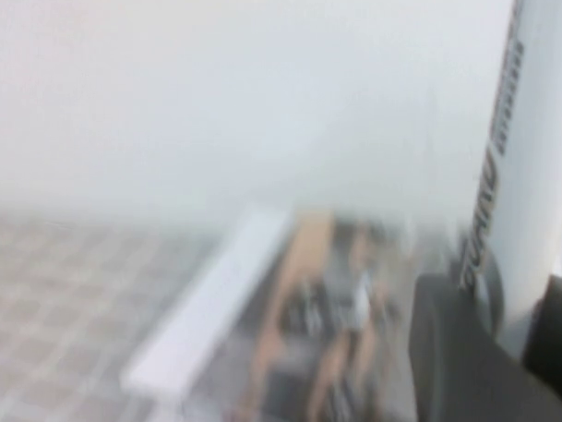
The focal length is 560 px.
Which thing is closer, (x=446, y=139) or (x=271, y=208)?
(x=446, y=139)

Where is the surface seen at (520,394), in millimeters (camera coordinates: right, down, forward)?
(31, 24, 73)

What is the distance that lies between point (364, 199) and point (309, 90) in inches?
4.59

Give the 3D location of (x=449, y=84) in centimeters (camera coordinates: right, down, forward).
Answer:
(13.4, -10.1, 44.9)

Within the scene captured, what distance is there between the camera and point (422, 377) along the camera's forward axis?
0.344 feet

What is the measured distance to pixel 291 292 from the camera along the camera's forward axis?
1.358ft

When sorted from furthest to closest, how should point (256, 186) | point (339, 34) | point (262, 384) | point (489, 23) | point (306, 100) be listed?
point (256, 186)
point (306, 100)
point (339, 34)
point (489, 23)
point (262, 384)

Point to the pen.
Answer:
(529, 154)

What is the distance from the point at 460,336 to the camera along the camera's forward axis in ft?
0.29

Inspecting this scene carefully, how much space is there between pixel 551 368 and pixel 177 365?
301 millimetres

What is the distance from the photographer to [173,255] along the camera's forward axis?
1.919ft

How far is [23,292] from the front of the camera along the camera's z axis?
1.858 feet

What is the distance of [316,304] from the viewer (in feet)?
1.31

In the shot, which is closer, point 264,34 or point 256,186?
point 264,34

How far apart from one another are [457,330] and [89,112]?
55.6 cm

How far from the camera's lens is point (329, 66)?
0.47m

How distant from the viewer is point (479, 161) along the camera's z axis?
0.48 metres

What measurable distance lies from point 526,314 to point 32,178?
0.66 meters
